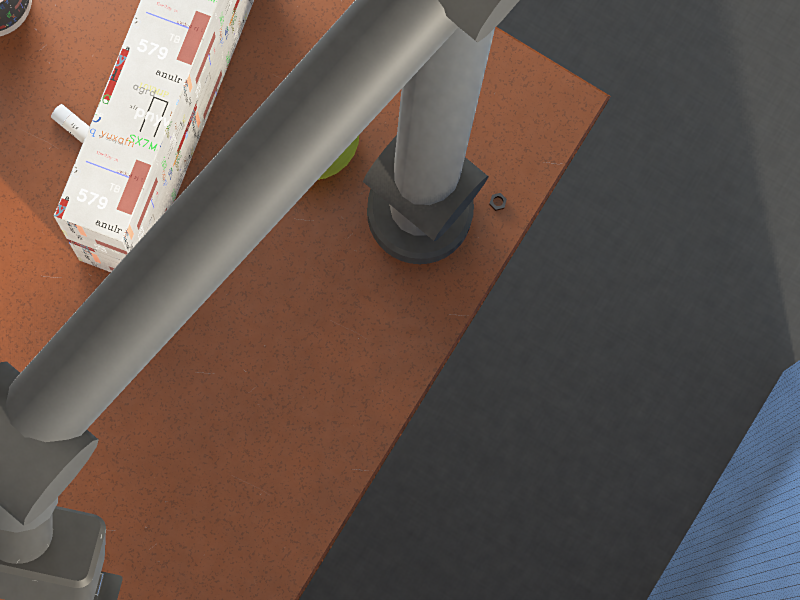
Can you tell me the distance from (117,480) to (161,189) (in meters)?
0.247

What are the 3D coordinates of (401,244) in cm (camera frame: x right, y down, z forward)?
(0.1, -4.5, 206.2)

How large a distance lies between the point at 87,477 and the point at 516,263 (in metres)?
0.826

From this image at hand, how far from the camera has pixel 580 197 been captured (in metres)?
2.783

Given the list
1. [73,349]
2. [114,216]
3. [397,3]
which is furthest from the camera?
[114,216]

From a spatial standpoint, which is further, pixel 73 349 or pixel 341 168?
pixel 341 168

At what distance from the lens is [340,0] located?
83.79 inches

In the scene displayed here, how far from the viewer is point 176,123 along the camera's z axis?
1942 millimetres

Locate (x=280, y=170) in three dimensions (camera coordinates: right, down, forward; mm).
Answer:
(-65, -70, 1378)

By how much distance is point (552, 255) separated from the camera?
2.773 metres

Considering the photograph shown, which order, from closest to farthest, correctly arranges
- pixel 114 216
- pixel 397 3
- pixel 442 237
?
1. pixel 397 3
2. pixel 114 216
3. pixel 442 237

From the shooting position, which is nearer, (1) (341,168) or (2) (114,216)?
(2) (114,216)

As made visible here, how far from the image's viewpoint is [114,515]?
205.7 cm

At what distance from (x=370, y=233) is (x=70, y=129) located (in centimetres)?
26.2

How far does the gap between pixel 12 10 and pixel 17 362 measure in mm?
288

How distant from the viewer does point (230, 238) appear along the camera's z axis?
1399 millimetres

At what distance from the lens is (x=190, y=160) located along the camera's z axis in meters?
2.103

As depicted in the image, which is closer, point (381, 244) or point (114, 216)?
point (114, 216)

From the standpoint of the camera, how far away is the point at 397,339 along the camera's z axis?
6.843ft

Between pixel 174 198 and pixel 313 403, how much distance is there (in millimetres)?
205

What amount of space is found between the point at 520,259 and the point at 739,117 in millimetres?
292

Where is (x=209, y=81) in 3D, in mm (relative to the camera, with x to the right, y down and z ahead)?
(-153, -176, 2039)

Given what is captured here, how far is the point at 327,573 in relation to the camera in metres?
2.713
